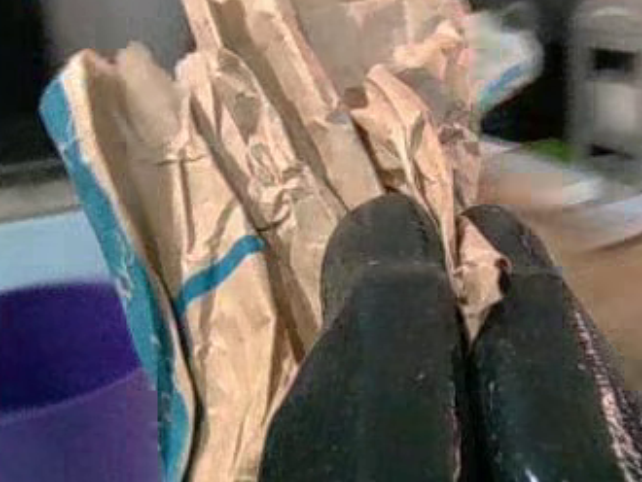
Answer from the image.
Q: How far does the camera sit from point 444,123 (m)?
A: 0.12 m or so.
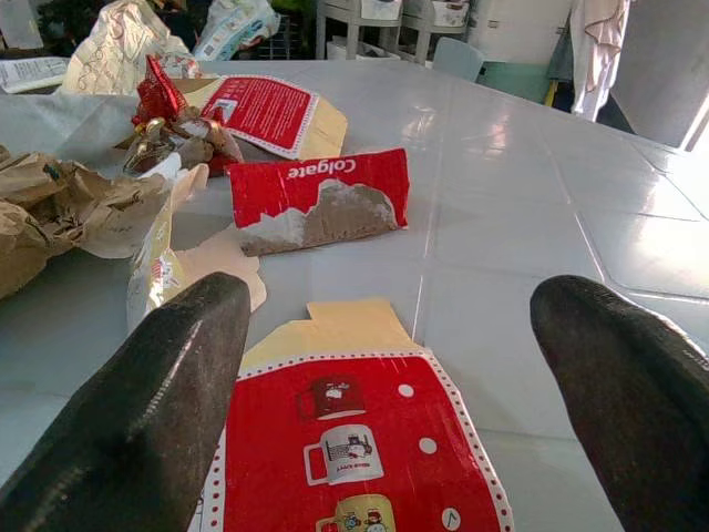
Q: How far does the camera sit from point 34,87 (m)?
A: 0.35 m or so.
